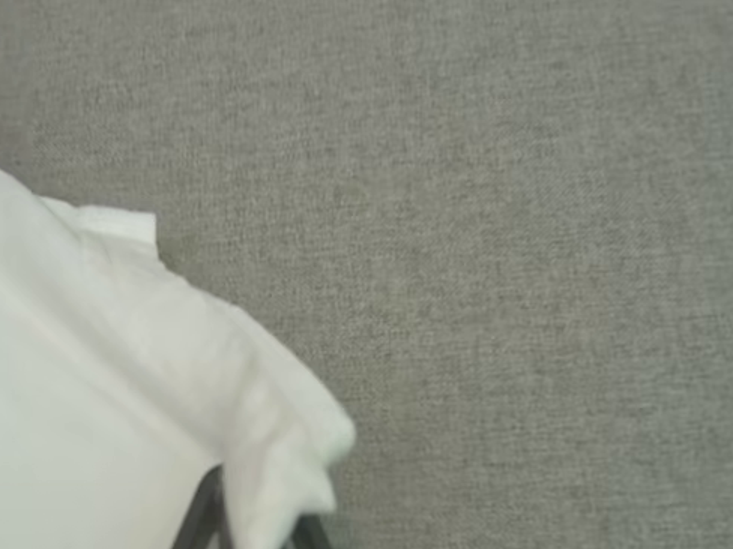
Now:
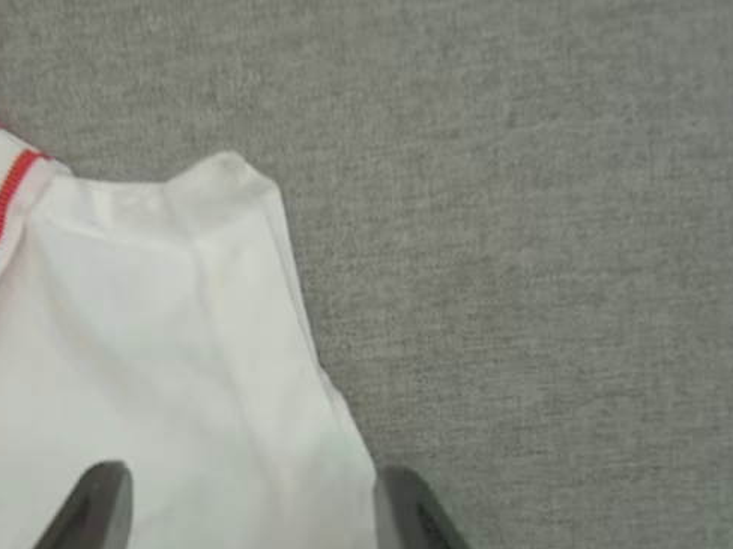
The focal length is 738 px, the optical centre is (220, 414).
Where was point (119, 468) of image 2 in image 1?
moved
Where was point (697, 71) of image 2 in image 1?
out of view
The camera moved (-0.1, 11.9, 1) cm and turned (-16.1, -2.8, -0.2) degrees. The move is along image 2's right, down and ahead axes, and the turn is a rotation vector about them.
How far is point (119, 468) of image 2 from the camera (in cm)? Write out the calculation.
Same point in image 1: it moved, so can't triangulate
Depth ≈ 11.0 cm
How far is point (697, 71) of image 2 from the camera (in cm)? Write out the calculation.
Same point in image 1: out of view, so can't triangulate
Depth ≈ 13.7 cm
